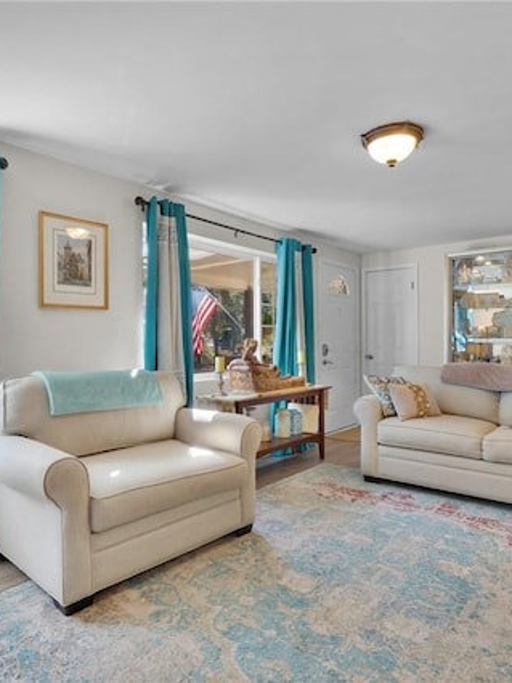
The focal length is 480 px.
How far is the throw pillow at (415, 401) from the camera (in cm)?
368.2
